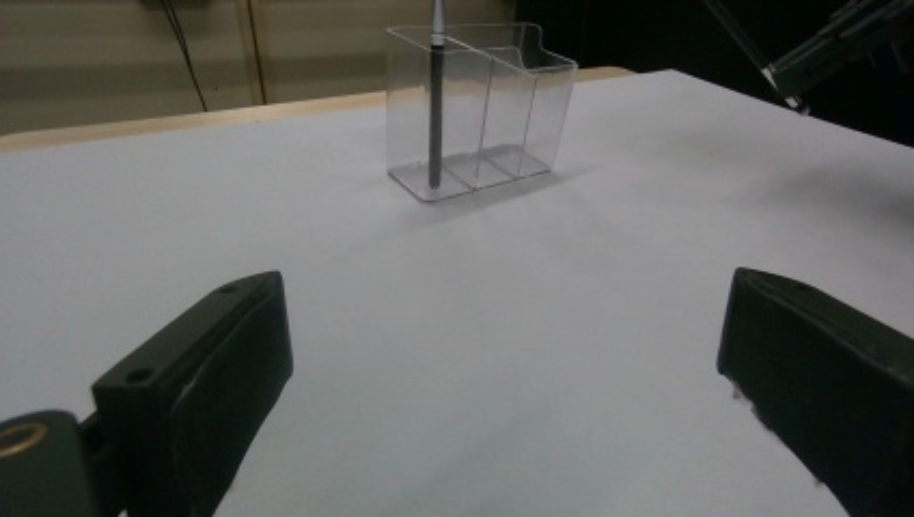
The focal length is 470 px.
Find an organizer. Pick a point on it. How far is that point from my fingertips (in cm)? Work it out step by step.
Where the fingertips would meet: at (497, 289), depth ≈ 11.4 cm
Organizer: at (509, 80), depth ≈ 30.2 cm
Ahead = object depth − fingertip depth = 30.2 − 11.4 = 18.8 cm
Right of the fingertips ≈ 2.4 cm
Down from the fingertips ≈ -12.3 cm
Distance = √(ahead² + right² + down²) = √(18.8² + 2.4² + (-12.3)²) = 22.6 cm
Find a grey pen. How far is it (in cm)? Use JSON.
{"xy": [436, 70], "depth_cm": 26.9}
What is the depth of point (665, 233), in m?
0.324
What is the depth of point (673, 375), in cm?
22.1
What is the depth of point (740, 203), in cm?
37.0
